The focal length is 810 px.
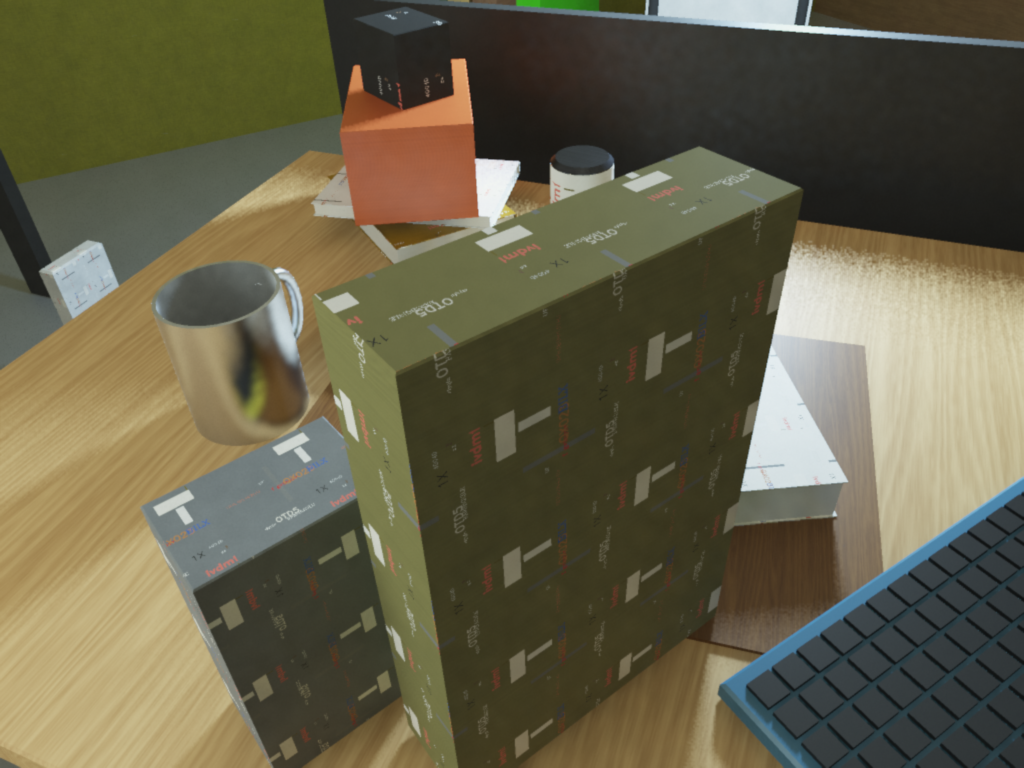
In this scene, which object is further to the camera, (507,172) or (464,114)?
(507,172)

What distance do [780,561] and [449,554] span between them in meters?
0.299

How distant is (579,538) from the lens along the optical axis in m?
0.337

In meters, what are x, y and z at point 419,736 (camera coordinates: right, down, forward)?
(-0.048, 0.183, 0.422)

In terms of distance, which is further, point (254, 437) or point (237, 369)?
point (254, 437)

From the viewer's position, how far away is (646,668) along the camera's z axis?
1.508ft

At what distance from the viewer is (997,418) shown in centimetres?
61.0

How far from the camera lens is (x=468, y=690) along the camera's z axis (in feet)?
1.129

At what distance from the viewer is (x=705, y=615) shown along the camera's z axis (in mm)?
471

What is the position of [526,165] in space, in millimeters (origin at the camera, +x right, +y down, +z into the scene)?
(19, -285, 1059)

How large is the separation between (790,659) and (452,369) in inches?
12.01

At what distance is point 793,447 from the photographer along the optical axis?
0.542 m

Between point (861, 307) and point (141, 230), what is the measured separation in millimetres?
2494

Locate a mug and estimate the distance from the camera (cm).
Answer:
(239,356), 56.8 cm

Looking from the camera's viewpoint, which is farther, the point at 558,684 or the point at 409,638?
the point at 558,684

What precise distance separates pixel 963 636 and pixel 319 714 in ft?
1.151

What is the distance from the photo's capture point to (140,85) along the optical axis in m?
2.982

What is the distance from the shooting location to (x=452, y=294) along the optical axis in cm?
25.9
